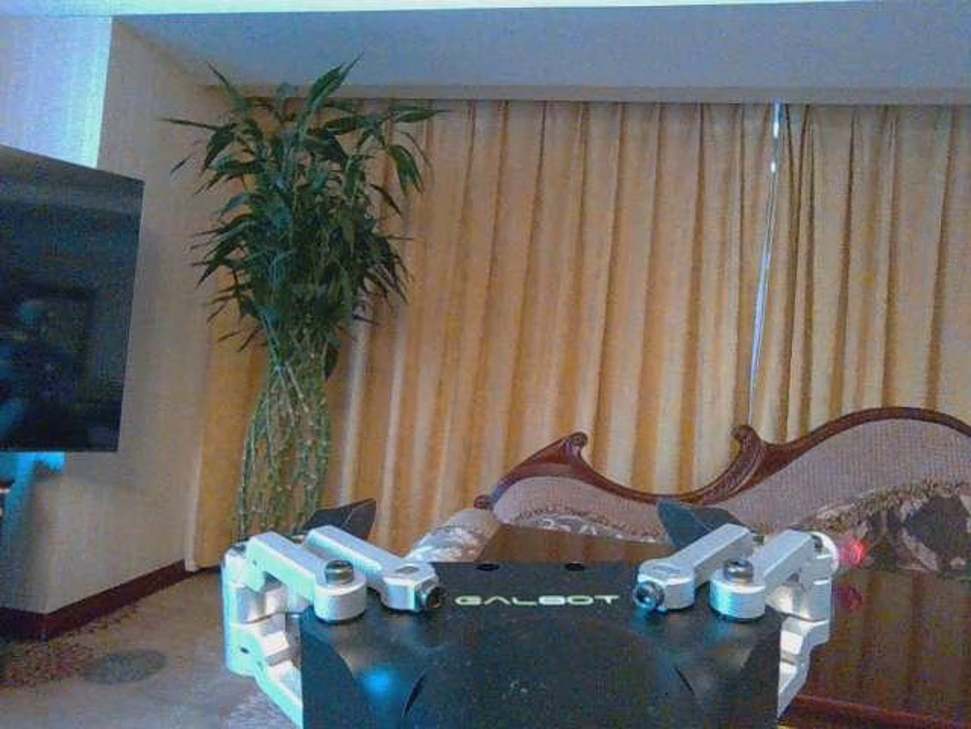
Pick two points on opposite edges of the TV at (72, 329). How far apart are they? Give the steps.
Real size ≈ 93.4 cm
Edges: (72, 164), (72, 450)
Size in the image = 450 − 164 = 286 px
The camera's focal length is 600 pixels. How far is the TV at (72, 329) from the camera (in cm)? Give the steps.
Distance from the camera = focal length × real size / size in the image = 600 × 93.4 / 286 = 195.9 cm
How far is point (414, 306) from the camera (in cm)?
275.8
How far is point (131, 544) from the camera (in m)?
2.491
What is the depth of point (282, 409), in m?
2.137
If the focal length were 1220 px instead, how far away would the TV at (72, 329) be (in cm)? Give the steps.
Distance from the camera = focal length × real size / size in the image = 1220 × 93.4 / 286 = 398.4 cm
